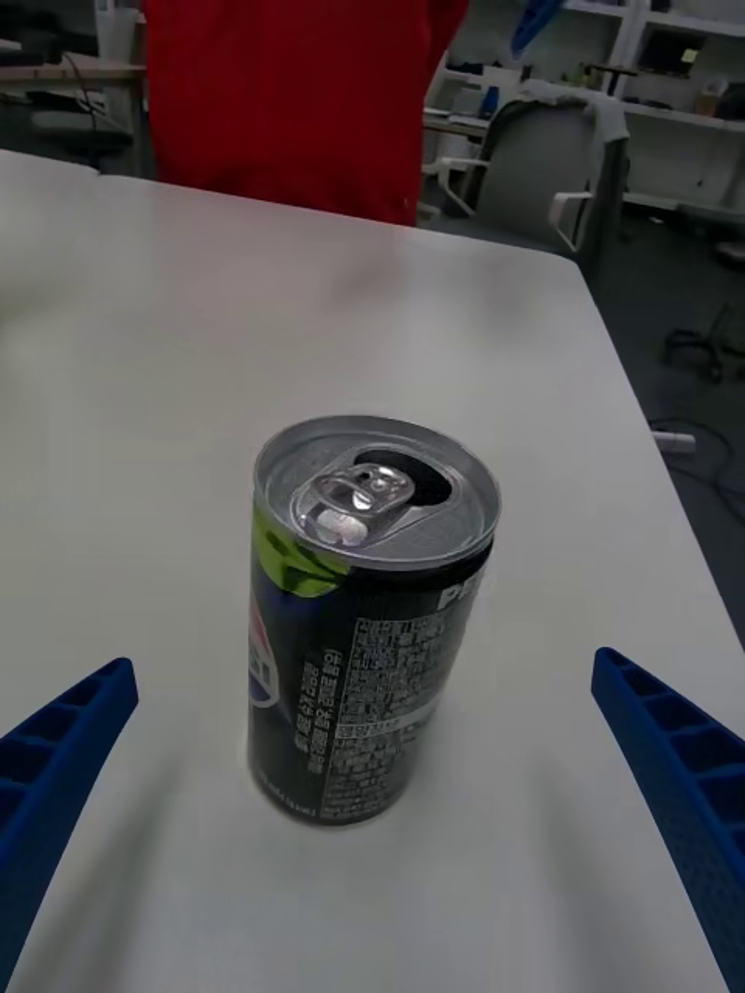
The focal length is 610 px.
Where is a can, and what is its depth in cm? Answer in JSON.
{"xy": [365, 570], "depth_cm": 11.1}
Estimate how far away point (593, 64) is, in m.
4.232
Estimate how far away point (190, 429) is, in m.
0.322
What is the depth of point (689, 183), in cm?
479.4
